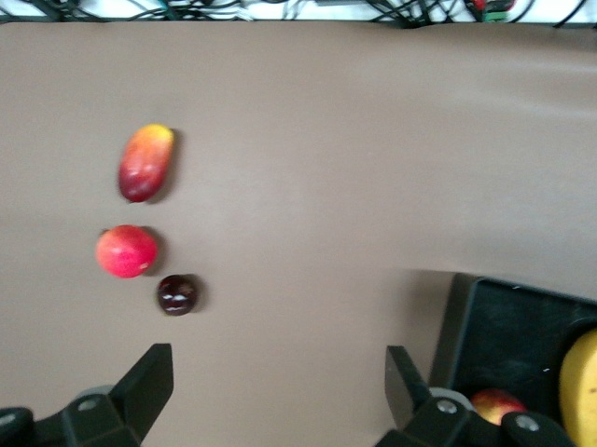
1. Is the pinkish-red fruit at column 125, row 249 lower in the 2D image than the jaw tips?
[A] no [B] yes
A
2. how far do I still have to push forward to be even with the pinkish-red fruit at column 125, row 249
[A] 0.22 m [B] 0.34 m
B
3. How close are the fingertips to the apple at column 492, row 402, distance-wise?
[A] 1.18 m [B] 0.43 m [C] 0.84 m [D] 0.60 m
B
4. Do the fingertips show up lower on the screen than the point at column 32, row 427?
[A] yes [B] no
B
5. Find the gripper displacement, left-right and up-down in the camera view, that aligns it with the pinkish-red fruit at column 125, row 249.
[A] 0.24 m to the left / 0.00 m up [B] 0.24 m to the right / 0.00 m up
A
